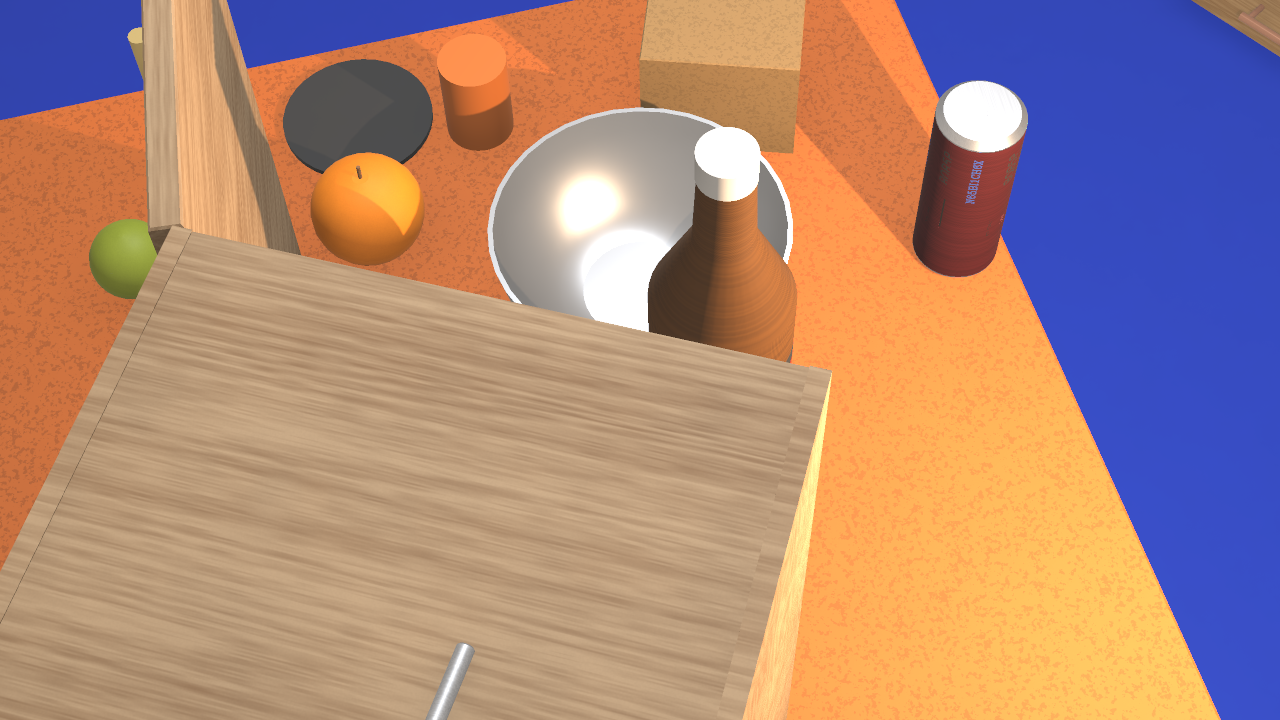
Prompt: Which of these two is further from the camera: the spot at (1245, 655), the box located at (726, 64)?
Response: the spot at (1245, 655)

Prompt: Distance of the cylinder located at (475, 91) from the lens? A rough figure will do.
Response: 120 centimeters

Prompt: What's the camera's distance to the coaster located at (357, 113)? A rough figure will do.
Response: 126 centimeters

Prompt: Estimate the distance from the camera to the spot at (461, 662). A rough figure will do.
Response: 64 centimeters

